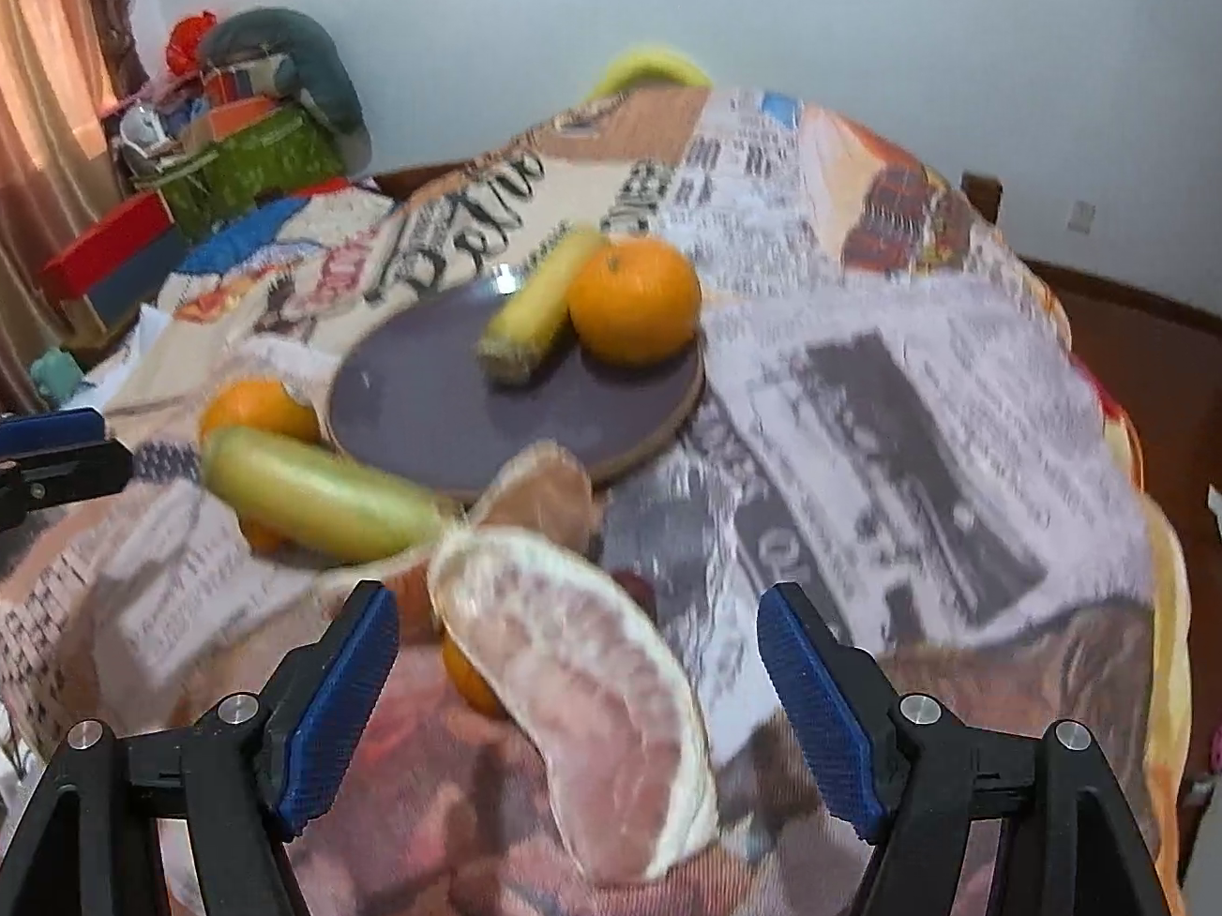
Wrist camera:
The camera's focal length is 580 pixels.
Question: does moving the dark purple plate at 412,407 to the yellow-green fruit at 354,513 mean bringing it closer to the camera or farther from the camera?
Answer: Closer.

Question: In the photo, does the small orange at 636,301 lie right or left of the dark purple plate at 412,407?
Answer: Right.

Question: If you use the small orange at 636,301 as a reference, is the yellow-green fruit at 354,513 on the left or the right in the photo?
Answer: Left.

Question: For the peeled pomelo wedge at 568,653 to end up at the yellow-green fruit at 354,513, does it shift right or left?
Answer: Left.

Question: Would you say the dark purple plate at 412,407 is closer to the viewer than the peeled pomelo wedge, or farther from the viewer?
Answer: Farther.

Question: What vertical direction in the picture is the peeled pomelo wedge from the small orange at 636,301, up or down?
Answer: Down.

